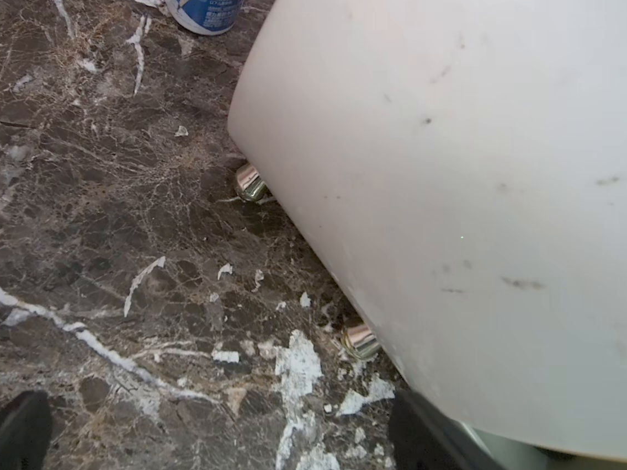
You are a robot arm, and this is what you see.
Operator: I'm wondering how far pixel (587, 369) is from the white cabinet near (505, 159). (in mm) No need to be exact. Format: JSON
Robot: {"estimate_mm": 64}
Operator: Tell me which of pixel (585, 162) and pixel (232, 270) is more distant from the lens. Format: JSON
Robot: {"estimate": "pixel (232, 270)"}
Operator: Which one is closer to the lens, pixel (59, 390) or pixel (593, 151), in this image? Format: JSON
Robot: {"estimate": "pixel (593, 151)"}
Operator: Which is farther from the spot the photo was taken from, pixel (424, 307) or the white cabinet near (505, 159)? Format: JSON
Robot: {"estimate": "pixel (424, 307)"}
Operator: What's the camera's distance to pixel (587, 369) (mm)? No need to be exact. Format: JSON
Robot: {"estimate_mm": 133}
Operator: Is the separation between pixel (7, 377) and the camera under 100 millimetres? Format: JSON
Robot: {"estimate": false}
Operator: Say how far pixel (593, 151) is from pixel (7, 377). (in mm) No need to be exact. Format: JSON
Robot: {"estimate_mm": 256}
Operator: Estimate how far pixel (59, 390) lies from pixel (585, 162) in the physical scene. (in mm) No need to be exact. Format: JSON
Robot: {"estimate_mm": 240}
